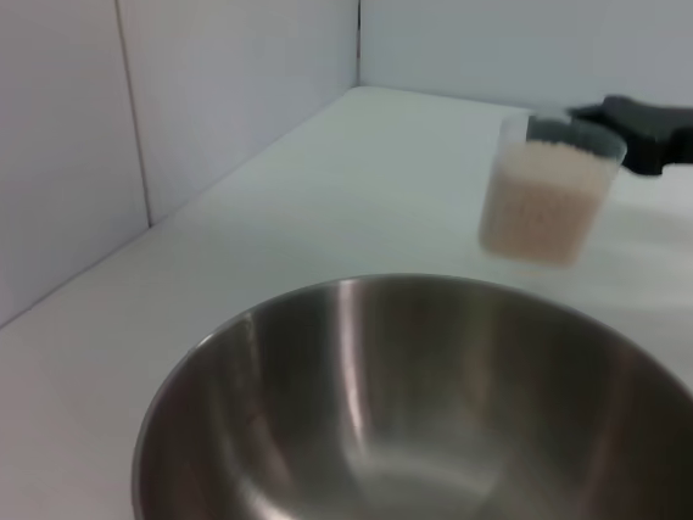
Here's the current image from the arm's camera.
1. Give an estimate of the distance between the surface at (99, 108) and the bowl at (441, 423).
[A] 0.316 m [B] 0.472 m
A
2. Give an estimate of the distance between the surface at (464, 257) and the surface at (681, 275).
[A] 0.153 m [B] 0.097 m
A
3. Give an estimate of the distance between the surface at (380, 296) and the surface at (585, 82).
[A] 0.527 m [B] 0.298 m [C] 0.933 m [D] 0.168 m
A
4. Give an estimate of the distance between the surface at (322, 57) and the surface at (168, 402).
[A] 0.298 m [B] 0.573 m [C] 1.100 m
B
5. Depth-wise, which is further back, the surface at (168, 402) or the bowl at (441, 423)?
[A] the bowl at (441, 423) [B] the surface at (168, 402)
A
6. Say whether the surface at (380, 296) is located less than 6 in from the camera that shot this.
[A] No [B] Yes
A
